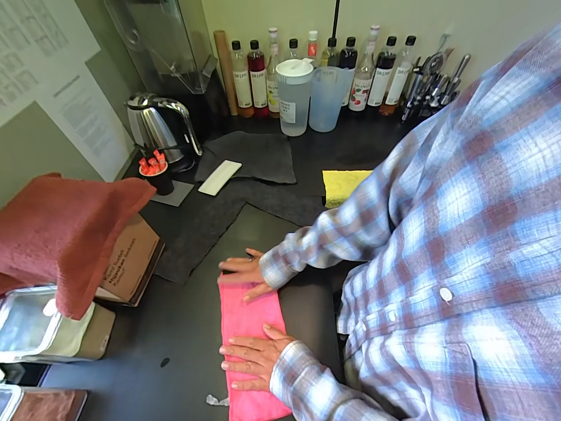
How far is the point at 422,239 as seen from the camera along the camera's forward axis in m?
0.253

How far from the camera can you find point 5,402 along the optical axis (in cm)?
34.3

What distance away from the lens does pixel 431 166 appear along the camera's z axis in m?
0.293

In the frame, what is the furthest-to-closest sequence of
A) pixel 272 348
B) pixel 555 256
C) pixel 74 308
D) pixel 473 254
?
pixel 272 348
pixel 74 308
pixel 473 254
pixel 555 256

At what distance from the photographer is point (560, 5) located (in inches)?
29.58

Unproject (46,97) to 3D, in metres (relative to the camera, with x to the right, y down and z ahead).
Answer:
(-0.544, -0.262, 0.548)

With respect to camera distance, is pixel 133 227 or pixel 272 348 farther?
pixel 133 227

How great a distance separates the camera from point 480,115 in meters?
0.227

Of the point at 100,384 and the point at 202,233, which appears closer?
the point at 100,384

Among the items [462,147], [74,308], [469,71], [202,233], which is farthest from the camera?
[469,71]

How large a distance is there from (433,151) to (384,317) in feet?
0.748

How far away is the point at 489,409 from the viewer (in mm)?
171

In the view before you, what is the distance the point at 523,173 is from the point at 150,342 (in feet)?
2.134

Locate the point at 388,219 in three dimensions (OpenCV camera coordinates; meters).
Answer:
(0.185, 0.015, 0.403)

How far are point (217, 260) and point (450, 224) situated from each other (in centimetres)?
53.1

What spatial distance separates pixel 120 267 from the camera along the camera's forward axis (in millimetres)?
489

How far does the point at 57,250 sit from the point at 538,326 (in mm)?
557

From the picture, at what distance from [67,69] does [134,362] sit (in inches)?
28.37

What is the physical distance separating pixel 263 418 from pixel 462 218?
1.525ft

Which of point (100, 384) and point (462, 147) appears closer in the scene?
point (462, 147)

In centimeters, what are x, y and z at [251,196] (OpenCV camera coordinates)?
(-9.2, -4.4, 74.3)

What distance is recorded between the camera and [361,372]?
389 millimetres

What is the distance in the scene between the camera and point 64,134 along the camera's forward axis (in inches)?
23.42
